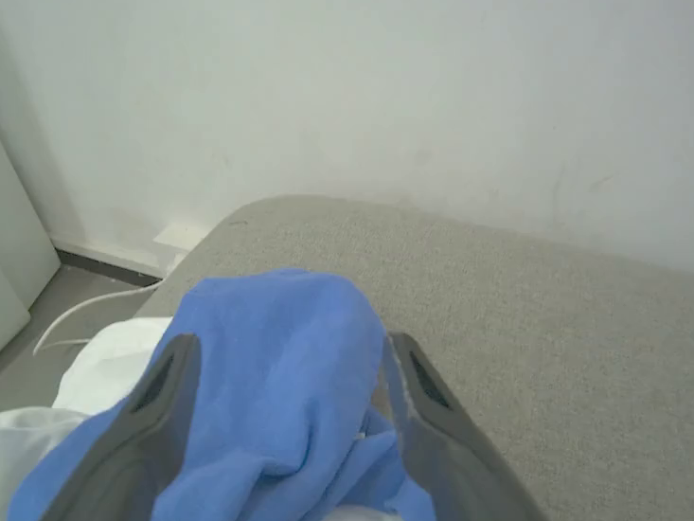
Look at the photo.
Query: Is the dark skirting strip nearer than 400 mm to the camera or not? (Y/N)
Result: N
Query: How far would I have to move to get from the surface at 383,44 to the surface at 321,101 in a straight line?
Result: 96 mm
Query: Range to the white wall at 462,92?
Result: 475 mm
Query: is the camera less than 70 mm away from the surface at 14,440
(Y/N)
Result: N
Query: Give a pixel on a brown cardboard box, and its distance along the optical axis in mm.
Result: The camera can't see the brown cardboard box from here.
